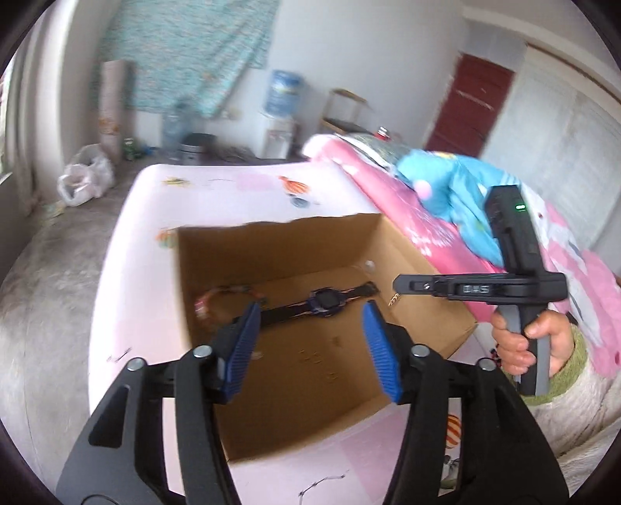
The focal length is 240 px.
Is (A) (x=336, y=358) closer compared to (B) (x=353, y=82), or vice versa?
(A) (x=336, y=358)

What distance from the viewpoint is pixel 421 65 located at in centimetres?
185.6

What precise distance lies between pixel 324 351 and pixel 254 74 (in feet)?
6.329

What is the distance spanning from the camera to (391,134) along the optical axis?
3.842 ft

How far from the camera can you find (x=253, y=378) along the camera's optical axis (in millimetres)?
227

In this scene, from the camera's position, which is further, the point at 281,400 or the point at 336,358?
the point at 336,358

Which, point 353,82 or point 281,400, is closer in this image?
point 281,400

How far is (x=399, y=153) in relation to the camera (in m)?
0.800

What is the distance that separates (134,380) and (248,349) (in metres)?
0.054

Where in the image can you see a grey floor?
[46, 280]

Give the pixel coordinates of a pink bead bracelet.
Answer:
(206, 298)

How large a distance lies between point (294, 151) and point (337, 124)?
1.540ft

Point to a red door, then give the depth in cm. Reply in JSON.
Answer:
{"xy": [465, 104], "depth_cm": 204.4}

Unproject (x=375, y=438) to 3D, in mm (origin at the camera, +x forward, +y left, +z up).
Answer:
(201, -72, -221)

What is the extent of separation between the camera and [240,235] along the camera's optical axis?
26.4 cm

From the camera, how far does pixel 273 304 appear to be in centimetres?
31.0

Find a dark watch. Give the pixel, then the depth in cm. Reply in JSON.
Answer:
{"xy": [324, 305], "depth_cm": 31.5}

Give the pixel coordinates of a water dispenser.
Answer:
(281, 97)

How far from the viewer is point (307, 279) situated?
362mm

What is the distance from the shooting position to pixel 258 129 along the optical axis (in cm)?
172.8

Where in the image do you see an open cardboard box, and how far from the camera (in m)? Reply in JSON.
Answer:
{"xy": [408, 248], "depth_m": 0.315}

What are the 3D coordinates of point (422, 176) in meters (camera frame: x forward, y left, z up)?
(0.600, -0.311, 0.197)

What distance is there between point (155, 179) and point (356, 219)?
0.450 metres
